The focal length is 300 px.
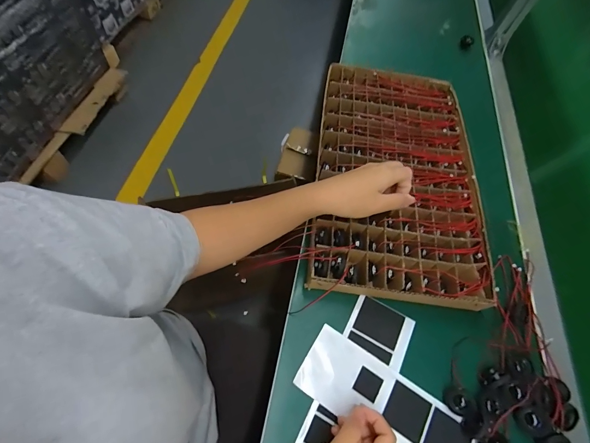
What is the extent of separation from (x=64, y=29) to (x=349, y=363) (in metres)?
1.533

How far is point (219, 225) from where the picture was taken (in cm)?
37.4

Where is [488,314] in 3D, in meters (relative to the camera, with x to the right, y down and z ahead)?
(0.269, 0.129, 0.423)

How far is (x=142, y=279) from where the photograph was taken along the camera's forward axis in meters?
0.263

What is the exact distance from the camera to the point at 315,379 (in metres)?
0.371

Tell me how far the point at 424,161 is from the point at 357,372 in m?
0.344

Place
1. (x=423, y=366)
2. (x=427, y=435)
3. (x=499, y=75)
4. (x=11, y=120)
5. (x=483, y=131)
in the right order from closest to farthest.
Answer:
(x=427, y=435), (x=423, y=366), (x=483, y=131), (x=499, y=75), (x=11, y=120)

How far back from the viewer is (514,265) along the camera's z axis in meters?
0.469

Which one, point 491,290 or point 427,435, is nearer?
point 427,435

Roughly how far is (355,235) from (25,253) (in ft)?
1.217

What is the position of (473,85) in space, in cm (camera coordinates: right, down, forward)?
(41.6, -31.6, 70.8)

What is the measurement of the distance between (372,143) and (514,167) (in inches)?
11.19

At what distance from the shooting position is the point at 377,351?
0.393m

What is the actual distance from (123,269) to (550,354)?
20.68 inches

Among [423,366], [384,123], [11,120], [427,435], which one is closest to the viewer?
[427,435]

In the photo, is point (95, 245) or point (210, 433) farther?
point (210, 433)

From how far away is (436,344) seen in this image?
0.406m

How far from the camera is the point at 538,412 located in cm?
36.2

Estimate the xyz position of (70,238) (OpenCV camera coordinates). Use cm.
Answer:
(-14.4, 1.1, 19.5)

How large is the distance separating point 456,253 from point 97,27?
184.0 centimetres

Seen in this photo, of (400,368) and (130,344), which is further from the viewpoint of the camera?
(400,368)

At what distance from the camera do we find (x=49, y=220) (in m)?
0.188

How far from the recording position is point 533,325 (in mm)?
419
